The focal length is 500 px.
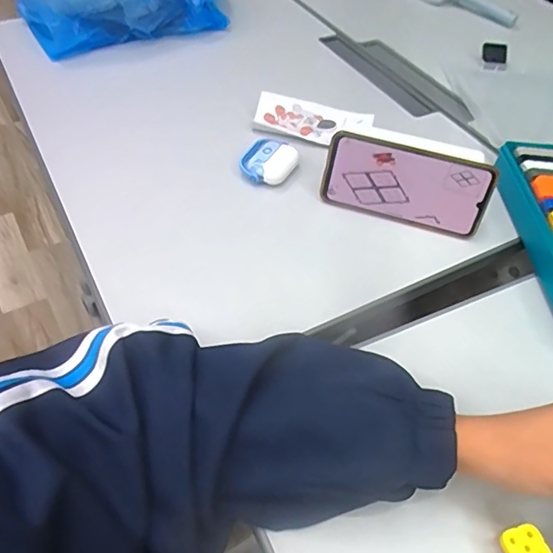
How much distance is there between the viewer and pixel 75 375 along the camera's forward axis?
32.4 centimetres

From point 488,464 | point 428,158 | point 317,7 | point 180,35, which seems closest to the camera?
point 488,464

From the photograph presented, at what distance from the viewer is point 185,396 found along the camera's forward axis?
0.31m

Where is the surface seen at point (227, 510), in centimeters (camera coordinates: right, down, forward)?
(-3.0, 14.2, 30.0)

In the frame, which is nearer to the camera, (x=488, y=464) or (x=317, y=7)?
(x=488, y=464)

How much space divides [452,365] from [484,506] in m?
0.12

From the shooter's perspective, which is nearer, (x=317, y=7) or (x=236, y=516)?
(x=236, y=516)

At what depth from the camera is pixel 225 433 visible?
308mm

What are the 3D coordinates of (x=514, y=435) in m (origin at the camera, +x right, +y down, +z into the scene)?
(0.144, 0.096, 0.300)

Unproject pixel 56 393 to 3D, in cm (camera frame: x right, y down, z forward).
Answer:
(-12.7, 6.8, 28.7)

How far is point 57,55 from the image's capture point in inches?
26.58

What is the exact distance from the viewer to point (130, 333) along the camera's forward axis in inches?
13.08

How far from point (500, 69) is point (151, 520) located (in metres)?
0.77

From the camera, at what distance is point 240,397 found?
0.32m

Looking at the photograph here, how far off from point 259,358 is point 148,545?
128 millimetres

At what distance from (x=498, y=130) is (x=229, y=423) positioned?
1.753 feet

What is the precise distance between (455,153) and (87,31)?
20.11 inches

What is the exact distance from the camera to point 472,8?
2.970 feet

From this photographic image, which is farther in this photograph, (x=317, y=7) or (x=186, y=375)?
(x=317, y=7)

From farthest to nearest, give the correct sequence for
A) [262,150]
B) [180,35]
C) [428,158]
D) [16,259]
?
[16,259]
[180,35]
[262,150]
[428,158]

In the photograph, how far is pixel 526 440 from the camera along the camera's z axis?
296 millimetres

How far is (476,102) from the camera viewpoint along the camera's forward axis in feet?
2.23

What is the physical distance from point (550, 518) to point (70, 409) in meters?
0.32
